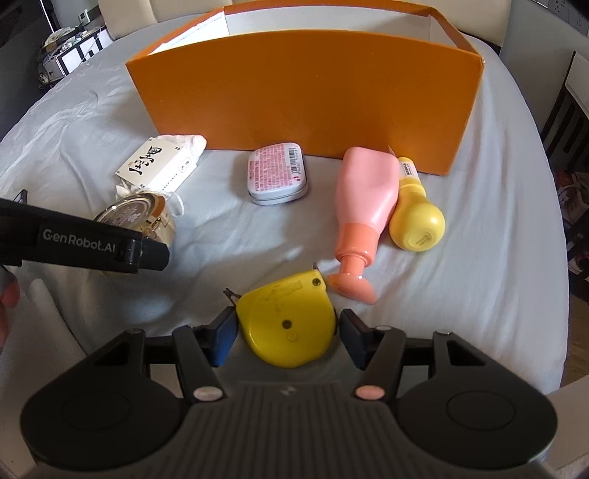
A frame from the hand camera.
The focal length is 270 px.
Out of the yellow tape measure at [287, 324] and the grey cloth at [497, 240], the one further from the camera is the grey cloth.
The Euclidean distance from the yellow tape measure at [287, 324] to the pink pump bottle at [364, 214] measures 8.1 cm.
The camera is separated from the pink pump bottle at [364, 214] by 16.3 cm.
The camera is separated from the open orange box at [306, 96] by 18.3 cm.
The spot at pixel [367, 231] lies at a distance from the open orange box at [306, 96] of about 11.1 cm.
